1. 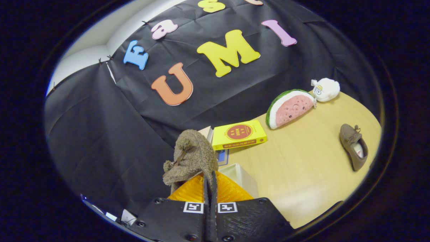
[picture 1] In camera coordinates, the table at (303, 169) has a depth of 27.4 centimeters.
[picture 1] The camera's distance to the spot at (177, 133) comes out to 101.2 centimeters.
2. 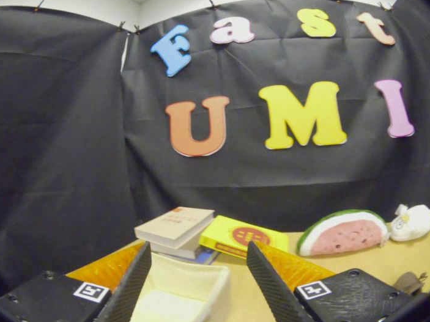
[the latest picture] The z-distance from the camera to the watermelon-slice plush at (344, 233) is 45.3 centimeters.
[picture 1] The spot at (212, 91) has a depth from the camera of 80.2 centimeters.
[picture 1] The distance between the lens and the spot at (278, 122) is 52.3 centimeters.
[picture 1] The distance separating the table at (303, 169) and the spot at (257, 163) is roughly 21.0 centimeters.
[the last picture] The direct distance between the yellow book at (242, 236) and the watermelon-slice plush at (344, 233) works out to 32.0 centimeters.
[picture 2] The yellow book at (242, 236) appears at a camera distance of 56.0 centimeters.
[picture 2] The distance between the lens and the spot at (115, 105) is 102.7 centimeters.
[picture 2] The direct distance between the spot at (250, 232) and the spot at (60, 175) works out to 91.1 centimeters.
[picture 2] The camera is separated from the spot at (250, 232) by 59.2 centimeters.
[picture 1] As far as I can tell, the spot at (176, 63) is 71.8 centimeters from the camera.
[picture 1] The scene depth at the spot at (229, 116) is 88.3 centimeters.
